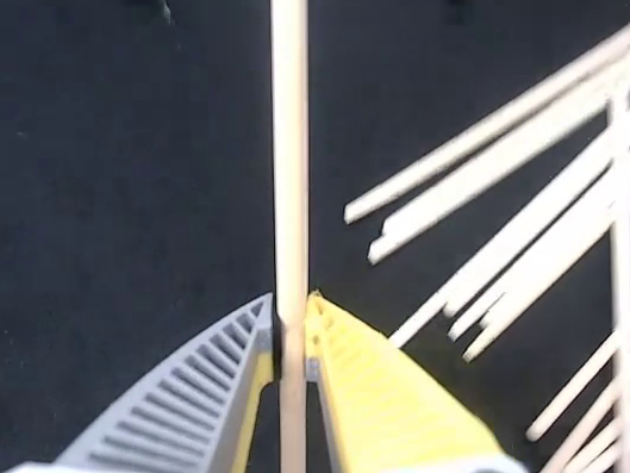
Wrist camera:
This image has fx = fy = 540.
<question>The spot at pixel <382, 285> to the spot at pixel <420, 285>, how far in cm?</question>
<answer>1.7 cm</answer>
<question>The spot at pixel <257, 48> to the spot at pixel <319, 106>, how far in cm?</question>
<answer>4.1 cm</answer>
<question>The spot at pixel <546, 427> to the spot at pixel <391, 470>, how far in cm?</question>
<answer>17.3 cm</answer>
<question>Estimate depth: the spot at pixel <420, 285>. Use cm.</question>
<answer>23.9 cm</answer>
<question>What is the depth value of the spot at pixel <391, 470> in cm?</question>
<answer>8.4 cm</answer>
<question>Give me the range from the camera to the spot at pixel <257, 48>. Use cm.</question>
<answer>25.5 cm</answer>
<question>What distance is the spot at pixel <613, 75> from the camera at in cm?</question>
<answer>25.2 cm</answer>
